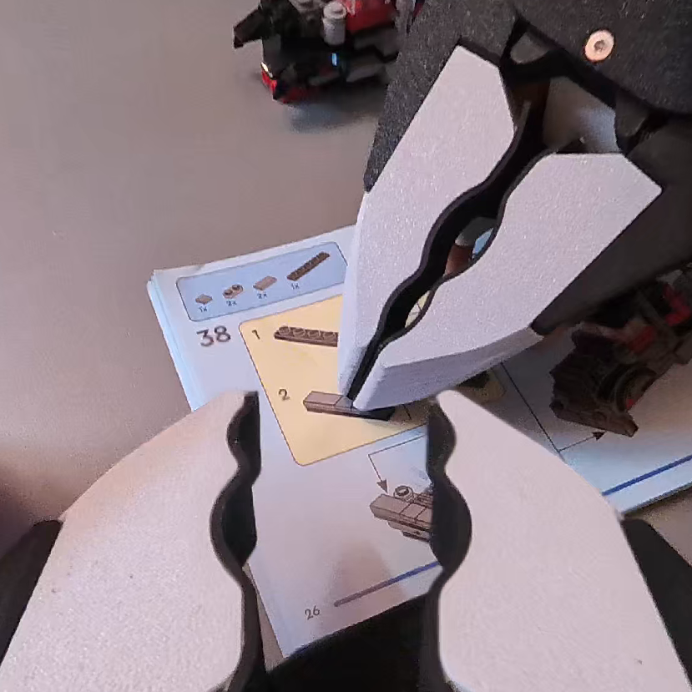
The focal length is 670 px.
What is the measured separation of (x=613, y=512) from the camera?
9.1cm

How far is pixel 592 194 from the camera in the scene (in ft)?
0.530

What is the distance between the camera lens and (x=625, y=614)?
0.244 feet

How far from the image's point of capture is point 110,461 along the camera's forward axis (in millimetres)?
184

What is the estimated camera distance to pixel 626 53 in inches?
6.16

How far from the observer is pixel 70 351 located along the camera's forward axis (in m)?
0.206

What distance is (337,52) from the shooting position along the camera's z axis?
0.270 meters

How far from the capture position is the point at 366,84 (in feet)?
0.952

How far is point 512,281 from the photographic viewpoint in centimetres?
16.8
